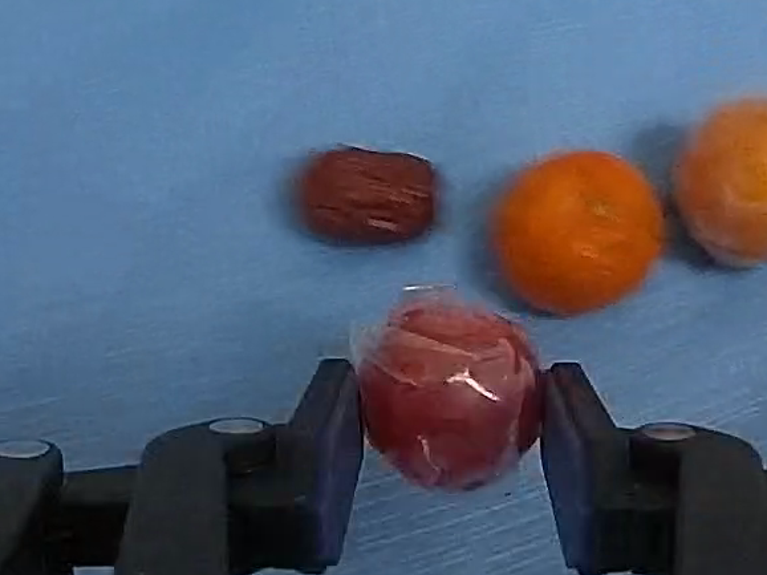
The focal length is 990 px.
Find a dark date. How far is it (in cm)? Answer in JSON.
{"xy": [356, 197], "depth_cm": 21.5}
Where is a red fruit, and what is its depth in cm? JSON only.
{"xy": [453, 407], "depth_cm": 13.4}
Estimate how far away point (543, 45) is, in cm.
25.3
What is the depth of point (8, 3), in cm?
24.5
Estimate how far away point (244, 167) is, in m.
0.23
